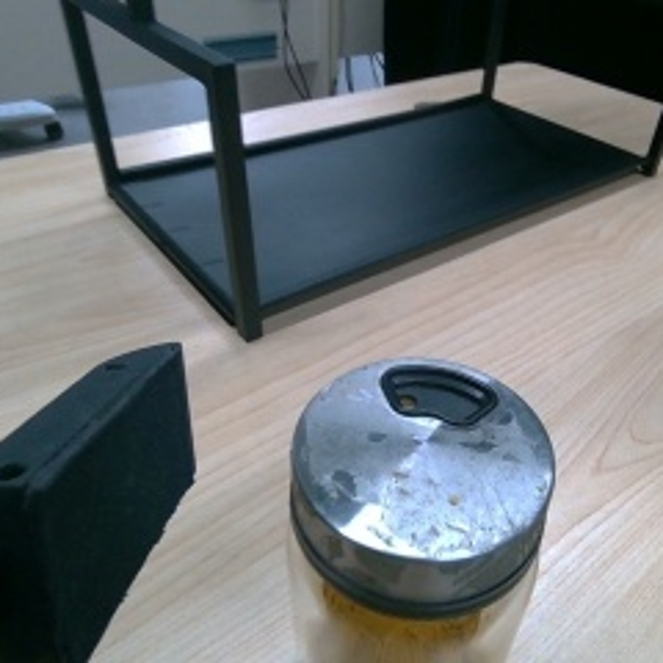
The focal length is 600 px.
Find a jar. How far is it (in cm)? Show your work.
Position in the image: (421, 479)
Opposite edges: (291, 511), (545, 511)
Span in pixels = 545 - 291 = 254 px
True span ~ 5.5 cm
Depth = focal length * true span / span in pixels = 600 * 5.5 / 254 = 13.0 cm
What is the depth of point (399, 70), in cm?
179.6
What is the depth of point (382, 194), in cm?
45.6
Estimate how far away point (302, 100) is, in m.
2.012
